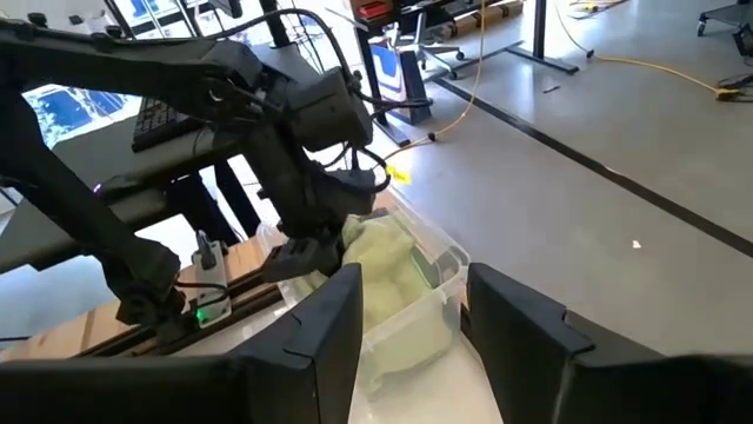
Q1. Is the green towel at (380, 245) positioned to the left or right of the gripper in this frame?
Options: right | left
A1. left

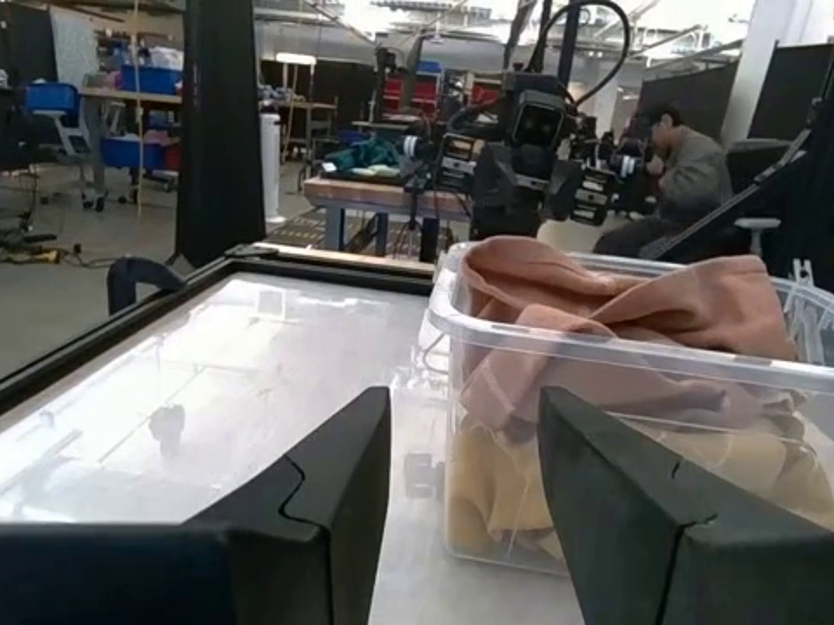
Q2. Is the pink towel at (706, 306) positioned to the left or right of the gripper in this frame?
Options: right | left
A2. right

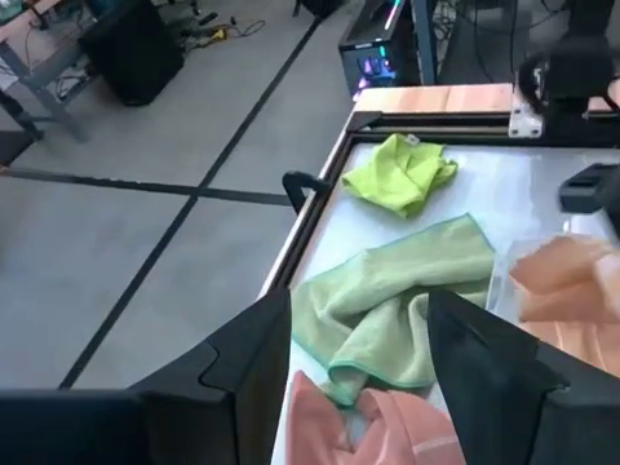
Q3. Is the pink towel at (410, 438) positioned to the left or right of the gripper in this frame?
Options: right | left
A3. right

